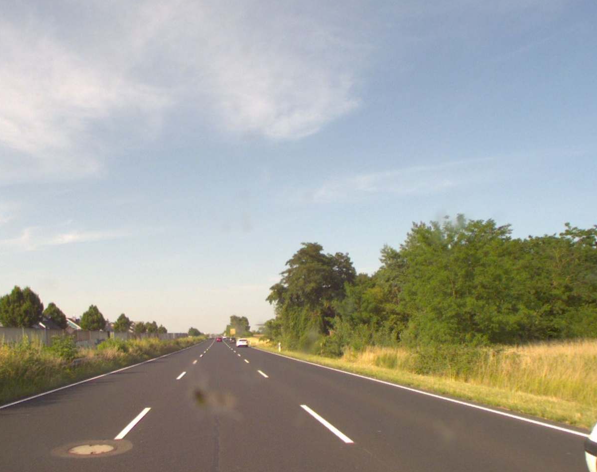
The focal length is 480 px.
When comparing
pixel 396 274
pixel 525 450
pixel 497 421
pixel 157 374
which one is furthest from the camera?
pixel 396 274

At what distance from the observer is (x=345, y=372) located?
20.8 m

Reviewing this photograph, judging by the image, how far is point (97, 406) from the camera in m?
10.2

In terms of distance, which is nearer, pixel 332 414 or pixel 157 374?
pixel 332 414

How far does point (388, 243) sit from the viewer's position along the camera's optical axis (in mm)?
52561

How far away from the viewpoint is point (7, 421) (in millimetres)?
7994

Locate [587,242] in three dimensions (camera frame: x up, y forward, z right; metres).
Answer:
(-1.29, 53.62, 27.51)

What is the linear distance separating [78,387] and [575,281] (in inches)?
1954

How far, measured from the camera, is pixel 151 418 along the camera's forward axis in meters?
8.52

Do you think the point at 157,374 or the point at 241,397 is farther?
the point at 157,374

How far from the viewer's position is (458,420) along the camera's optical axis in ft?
29.4

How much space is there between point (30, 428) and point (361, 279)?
49.7 m

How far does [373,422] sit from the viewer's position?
8.54m

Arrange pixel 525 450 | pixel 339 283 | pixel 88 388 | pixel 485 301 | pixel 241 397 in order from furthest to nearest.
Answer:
pixel 339 283 > pixel 485 301 > pixel 88 388 > pixel 241 397 > pixel 525 450

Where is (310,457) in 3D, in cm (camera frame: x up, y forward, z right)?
(-276, 585, 17)

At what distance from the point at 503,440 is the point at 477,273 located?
26.8 metres

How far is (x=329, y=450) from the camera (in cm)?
623

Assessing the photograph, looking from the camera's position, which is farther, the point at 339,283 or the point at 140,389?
the point at 339,283

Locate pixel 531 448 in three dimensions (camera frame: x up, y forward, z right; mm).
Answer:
(-2872, 6781, 3136)

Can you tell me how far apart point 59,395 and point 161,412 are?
189 inches

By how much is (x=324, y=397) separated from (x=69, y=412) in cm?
614

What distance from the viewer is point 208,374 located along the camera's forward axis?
64.7ft

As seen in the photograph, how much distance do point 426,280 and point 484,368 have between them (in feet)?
47.4
